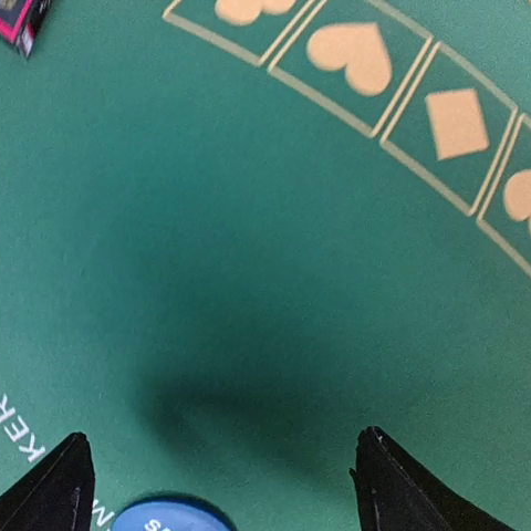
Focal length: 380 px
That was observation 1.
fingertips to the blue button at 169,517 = 2 cm to the left; 4 cm down; 0 cm forward
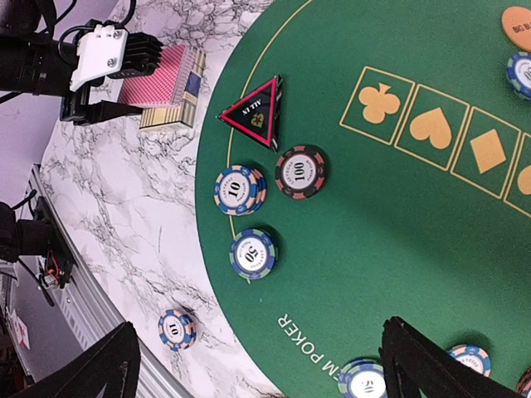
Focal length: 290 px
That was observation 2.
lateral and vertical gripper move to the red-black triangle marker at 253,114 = 0 cm to the left; 5 cm up
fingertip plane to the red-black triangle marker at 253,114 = 18 cm
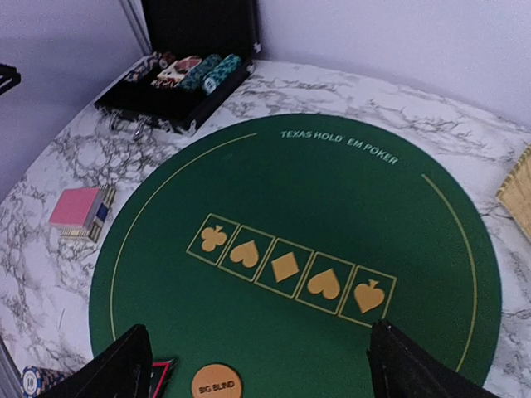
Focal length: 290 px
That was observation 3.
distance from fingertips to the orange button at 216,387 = 19 cm
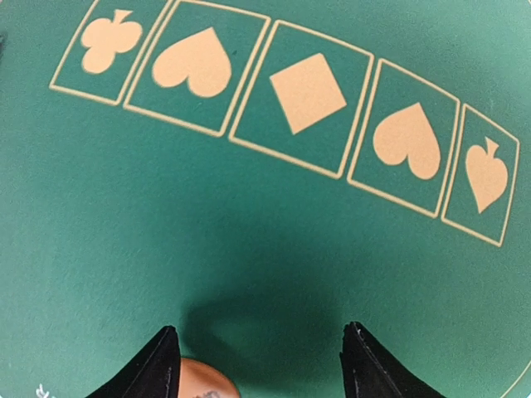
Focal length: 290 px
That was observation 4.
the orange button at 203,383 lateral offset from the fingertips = 2 cm to the left
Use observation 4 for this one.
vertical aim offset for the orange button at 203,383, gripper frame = 2 cm down
